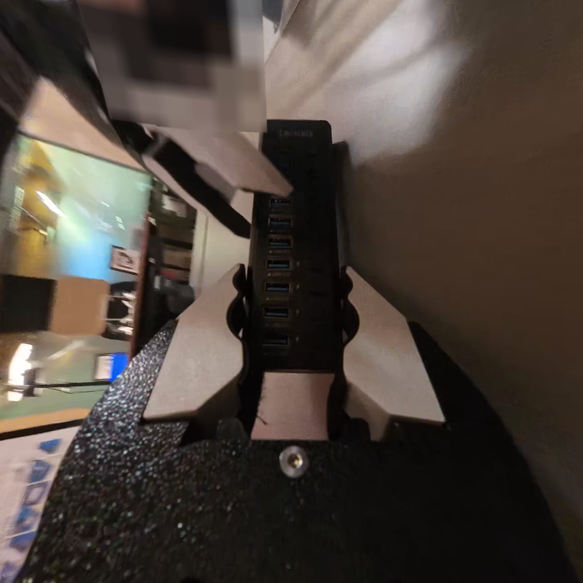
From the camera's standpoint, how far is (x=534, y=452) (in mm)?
74

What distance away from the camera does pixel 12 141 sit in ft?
0.460

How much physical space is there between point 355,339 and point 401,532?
0.161ft

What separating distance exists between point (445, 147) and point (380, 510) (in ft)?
0.435

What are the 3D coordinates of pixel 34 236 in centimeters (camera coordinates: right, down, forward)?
(-317.2, -68.1, 302.2)

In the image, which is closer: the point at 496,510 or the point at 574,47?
the point at 496,510

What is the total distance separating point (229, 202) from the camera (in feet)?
0.629

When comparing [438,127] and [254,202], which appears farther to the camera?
[254,202]

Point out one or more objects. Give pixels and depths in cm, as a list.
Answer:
- long black USB hub (296, 315): 12.0 cm
- tan table (473, 220): 9.6 cm

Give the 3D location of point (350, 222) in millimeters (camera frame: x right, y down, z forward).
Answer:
(38, -44, 156)

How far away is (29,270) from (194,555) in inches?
171.00

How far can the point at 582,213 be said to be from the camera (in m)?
0.072

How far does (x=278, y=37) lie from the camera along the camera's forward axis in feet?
0.984

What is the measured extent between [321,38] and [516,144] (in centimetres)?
22.1

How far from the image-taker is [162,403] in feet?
0.210

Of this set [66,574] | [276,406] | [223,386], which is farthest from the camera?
[276,406]

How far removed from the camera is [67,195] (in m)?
3.179

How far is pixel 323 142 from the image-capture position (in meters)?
0.158
